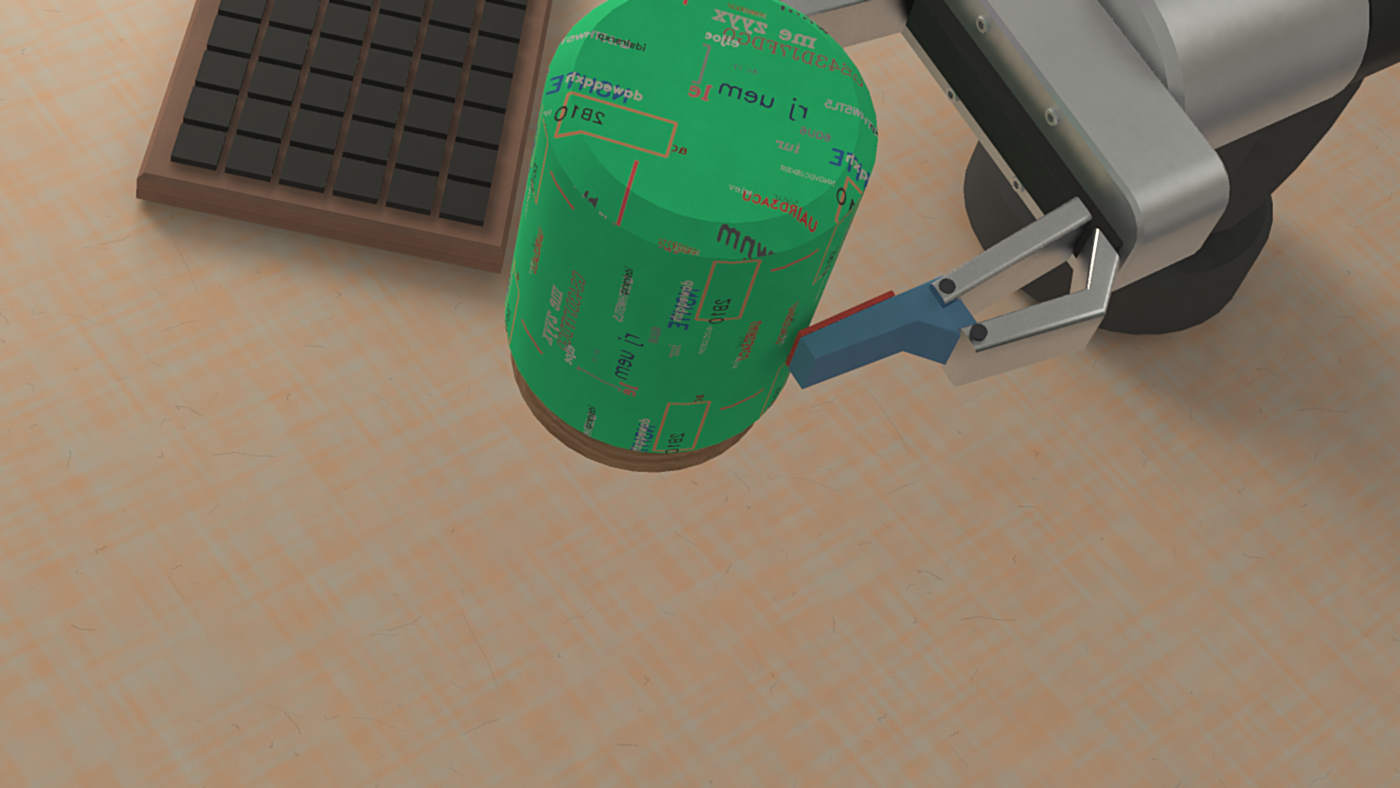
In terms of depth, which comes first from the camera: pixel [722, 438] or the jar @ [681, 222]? The jar @ [681, 222]
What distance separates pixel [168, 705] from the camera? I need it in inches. 27.2 inches
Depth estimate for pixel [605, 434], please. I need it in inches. 24.1 inches
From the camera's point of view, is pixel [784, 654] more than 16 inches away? Yes
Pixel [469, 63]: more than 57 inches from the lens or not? No
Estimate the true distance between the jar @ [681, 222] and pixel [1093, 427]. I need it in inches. 13.6 inches
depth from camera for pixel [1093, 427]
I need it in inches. 33.0 inches
